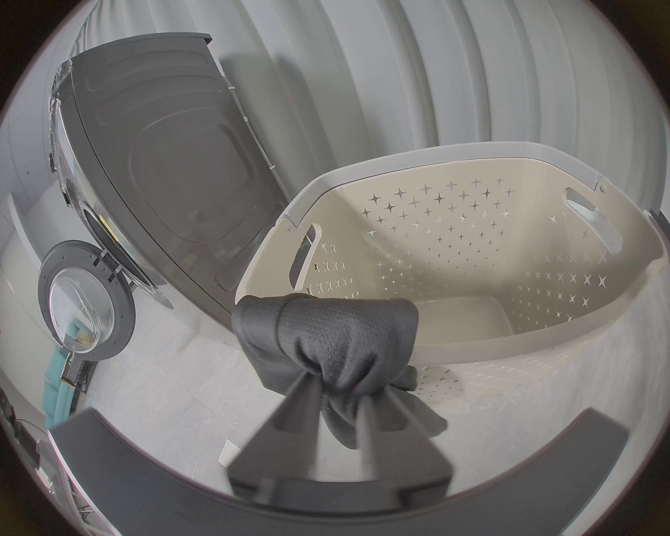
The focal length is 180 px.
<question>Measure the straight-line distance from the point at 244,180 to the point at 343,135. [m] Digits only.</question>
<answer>0.329</answer>
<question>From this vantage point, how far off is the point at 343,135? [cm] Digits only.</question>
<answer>48.2</answer>
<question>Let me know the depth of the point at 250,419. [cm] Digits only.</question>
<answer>35.7</answer>
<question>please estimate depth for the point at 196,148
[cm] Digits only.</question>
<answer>26.0</answer>
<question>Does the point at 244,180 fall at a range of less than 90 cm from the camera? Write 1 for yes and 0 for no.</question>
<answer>1</answer>
